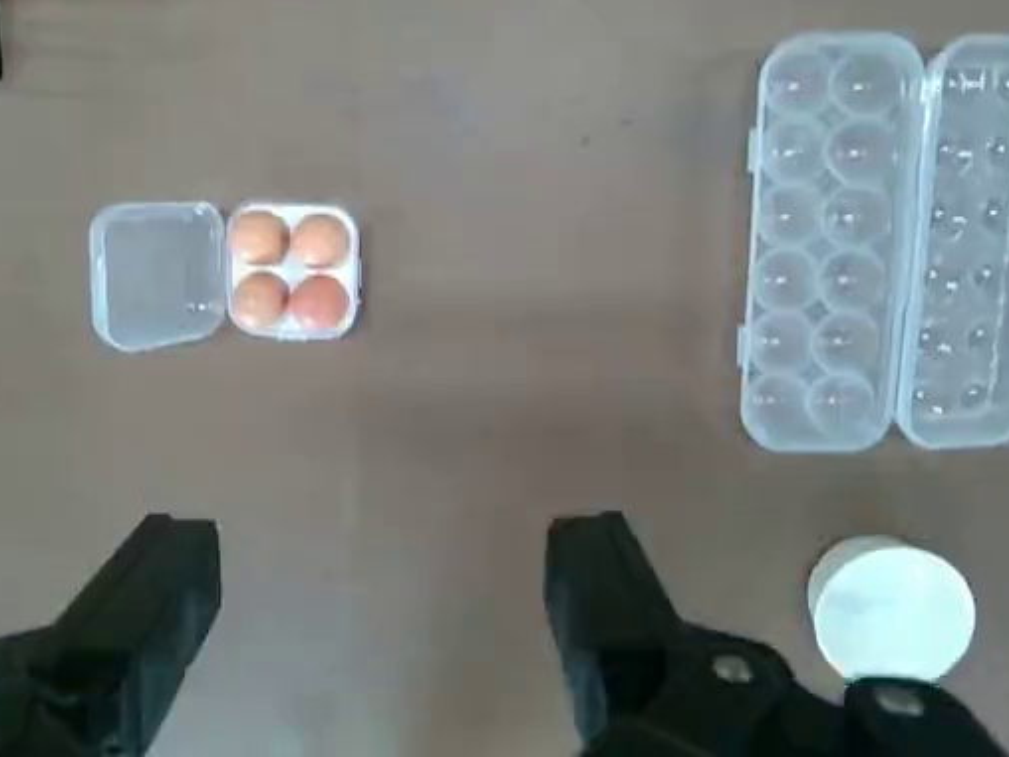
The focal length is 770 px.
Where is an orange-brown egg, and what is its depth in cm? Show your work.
Pixel: (261, 295)
Edge pixels: (238, 322), (280, 280)
Apparent size = √((280 - 238)² + (322 - 280)²) = 59 px
Real size ≈ 4.5 cm
Distance from the camera = focal length × real size / apparent size = 770 × 4.5 / 59 = 58.7 cm
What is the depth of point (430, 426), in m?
0.634
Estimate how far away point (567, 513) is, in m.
0.636
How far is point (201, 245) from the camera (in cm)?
59.0
